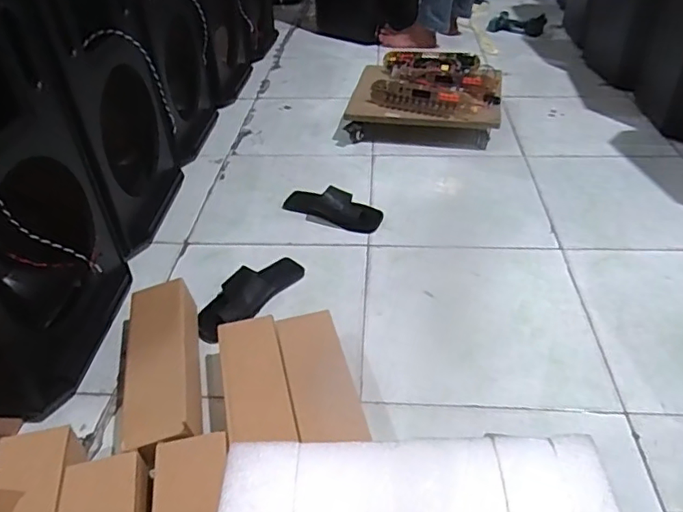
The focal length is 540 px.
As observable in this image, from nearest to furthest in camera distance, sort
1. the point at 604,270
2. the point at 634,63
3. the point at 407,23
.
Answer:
1. the point at 604,270
2. the point at 634,63
3. the point at 407,23

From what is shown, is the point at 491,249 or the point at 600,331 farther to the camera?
the point at 491,249

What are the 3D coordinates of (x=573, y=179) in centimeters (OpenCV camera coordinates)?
(55.2, -18.2, 129.2)

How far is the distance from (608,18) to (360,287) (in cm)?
127.4

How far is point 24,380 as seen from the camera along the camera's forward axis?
81.2cm

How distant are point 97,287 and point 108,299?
0.033m

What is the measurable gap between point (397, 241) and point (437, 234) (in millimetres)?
90

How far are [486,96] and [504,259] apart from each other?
55.8 centimetres

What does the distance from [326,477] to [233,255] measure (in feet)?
2.514

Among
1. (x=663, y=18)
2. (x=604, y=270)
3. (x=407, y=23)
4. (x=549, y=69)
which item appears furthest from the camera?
(x=407, y=23)

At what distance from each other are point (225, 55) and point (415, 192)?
945 millimetres

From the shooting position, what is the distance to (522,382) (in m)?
0.855

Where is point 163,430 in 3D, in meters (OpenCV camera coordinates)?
(-0.237, 0.231, 0.721)

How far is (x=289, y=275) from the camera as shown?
1.052 m

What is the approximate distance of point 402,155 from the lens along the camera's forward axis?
1422 mm

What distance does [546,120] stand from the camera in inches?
61.27

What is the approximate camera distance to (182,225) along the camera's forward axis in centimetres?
122.0

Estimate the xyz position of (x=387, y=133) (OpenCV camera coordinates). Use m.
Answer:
(0.124, -0.328, 1.455)

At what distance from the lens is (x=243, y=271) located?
1025 millimetres

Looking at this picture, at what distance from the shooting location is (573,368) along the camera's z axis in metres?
0.870

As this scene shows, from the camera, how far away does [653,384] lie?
83.6 cm

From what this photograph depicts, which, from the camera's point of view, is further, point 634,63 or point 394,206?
point 634,63

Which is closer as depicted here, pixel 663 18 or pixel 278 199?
pixel 278 199
